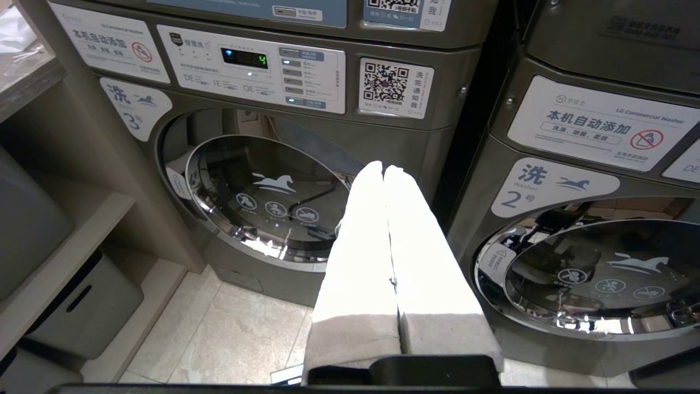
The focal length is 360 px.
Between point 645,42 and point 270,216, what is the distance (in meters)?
0.73

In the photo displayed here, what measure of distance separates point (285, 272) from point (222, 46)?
0.71 meters

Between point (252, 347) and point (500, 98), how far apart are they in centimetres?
106.3

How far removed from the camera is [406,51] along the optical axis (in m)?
0.46

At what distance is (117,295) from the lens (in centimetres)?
110.5

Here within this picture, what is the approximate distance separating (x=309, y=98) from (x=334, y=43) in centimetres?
9.9

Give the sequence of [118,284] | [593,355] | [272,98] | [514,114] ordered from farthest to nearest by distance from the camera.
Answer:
[118,284] → [593,355] → [272,98] → [514,114]

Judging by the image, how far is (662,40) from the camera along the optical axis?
370 millimetres

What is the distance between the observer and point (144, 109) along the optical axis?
0.65 metres

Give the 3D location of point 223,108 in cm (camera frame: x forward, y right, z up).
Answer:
(60.6, -21.2, 15.3)

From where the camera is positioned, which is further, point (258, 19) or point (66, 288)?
point (66, 288)

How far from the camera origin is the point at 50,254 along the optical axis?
873 mm

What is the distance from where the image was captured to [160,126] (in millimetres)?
681

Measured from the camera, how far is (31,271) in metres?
0.84

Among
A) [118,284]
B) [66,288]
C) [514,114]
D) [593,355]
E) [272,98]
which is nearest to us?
[514,114]

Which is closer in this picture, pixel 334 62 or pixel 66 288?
pixel 334 62

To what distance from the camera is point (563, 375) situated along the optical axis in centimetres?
114.1

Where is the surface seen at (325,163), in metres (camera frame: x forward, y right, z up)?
(0.673, -0.046, 0.067)

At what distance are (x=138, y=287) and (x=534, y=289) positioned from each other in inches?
49.02

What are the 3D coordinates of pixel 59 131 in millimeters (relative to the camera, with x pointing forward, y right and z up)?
(802, -651, 153)

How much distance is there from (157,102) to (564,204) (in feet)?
2.33

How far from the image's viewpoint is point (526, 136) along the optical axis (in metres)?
0.51

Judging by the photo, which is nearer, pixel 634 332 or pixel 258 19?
pixel 258 19
